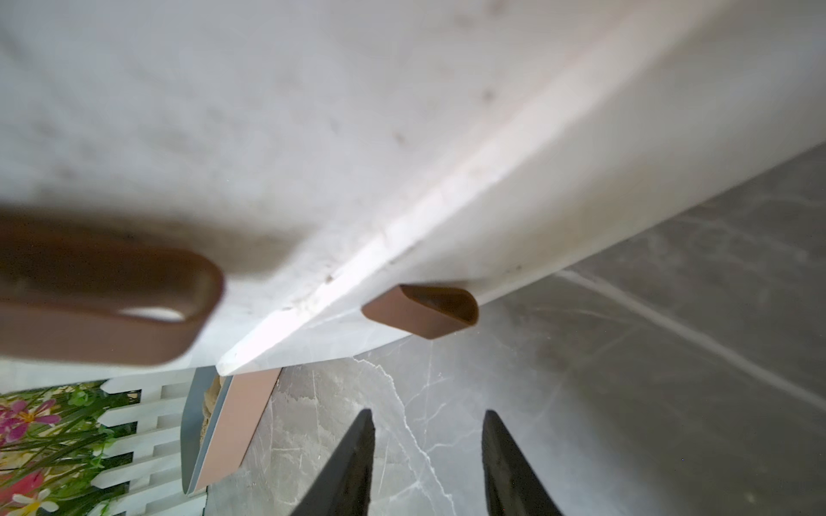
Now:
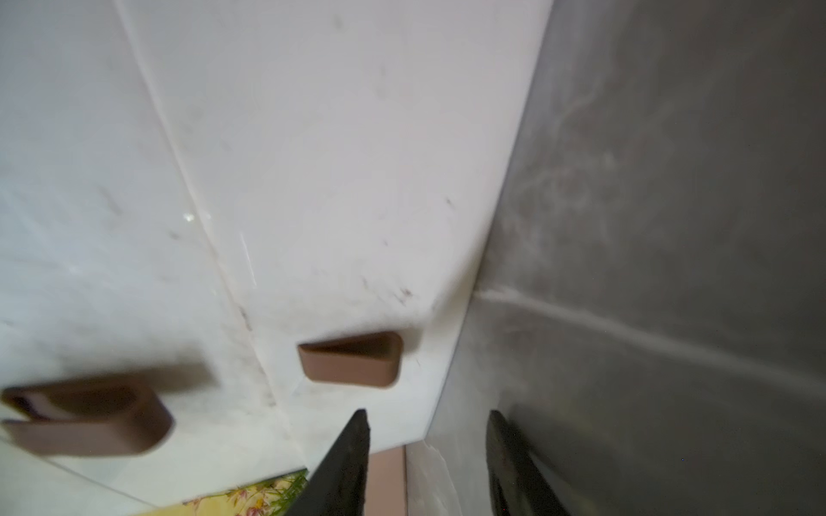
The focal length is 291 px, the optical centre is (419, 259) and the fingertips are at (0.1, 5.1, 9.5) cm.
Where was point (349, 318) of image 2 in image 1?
[463, 275]
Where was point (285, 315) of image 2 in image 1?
[432, 261]
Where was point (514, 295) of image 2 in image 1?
[612, 290]
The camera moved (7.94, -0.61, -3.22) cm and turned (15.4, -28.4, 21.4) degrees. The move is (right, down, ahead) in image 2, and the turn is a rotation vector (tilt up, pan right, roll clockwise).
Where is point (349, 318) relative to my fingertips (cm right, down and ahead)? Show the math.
Same point in image 1: (463, 275)
Lens distortion: small
Without the rotation = (463, 275) rotated by (-15.4, 28.4, -21.4) degrees = (664, 315)
Disparity in x = 664 - 349 = 315 px
Pixels from centre = 664 - 419 = 245 px
Depth = (focal length * move right - pixels from centre * move ahead) / disparity = (291 * 7.94 - 245 * (-3.22)) / 315 = (2310.54 - (-788.9)) / 315 = 3099.44 / 315 = 9.8 cm
Right of the camera = (x - centre x) * depth / focal length = (349 - 419) * 9.8 / 291 = -2.4 cm
Down from the camera = (y - centre y) * depth / focal length = (318 - 259) * 9.8 / 291 = 2.0 cm
Offset = (right, down, depth) - fingertips = (-2.4, 2.0, 9.8) - (0.1, 5.1, 9.5) = (-2.5, -3.1, 0.3) cm
Between the fingers? no
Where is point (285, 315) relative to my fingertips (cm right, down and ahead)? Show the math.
Same point in image 1: (432, 261)
Lens distortion: small
Without the rotation = (432, 261) rotated by (-15.4, 28.4, -21.4) degrees = (611, 311)
Disparity in x = 611 - 285 = 326 px
Pixels from centre = 611 - 419 = 192 px
Depth = (focal length * move right - pixels from centre * move ahead) / disparity = (291 * 7.94 - 192 * (-3.22)) / 326 = (2310.54 - (-618.24)) / 326 = 2928.78 / 326 = 9.0 cm
Right of the camera = (x - centre x) * depth / focal length = (285 - 419) * 9.0 / 291 = -4.1 cm
Down from the camera = (y - centre y) * depth / focal length = (315 - 259) * 9.0 / 291 = 1.7 cm
Offset = (right, down, depth) - fingertips = (-4.1, 1.7, 9.0) - (0.1, 5.1, 9.5) = (-4.2, -3.4, -0.5) cm
Between the fingers? no
